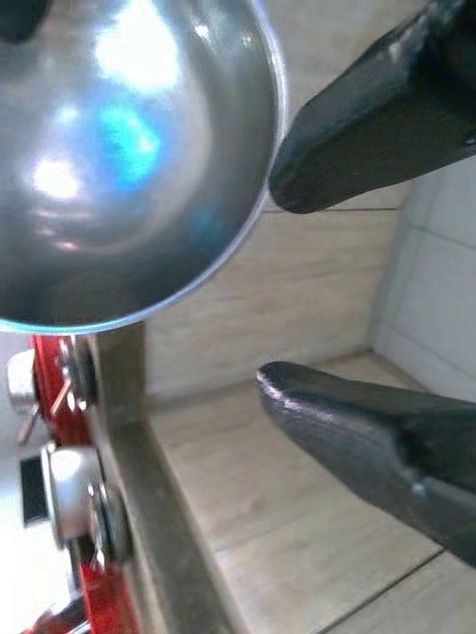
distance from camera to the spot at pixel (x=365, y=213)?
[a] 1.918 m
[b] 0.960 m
b

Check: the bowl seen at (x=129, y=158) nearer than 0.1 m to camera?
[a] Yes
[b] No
b

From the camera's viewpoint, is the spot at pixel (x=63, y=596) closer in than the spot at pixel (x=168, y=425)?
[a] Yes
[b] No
b

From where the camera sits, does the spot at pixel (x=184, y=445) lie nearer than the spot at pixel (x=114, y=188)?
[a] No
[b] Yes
a

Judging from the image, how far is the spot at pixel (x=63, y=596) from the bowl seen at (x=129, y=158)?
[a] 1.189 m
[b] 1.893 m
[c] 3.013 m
a

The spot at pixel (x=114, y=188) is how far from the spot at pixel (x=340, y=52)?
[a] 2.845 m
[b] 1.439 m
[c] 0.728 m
c

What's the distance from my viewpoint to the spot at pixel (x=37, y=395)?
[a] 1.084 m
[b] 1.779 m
a

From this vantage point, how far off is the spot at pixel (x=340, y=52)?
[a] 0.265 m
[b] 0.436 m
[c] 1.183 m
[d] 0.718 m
d

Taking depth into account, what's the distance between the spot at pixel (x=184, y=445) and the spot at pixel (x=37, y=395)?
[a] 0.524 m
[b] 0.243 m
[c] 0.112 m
a

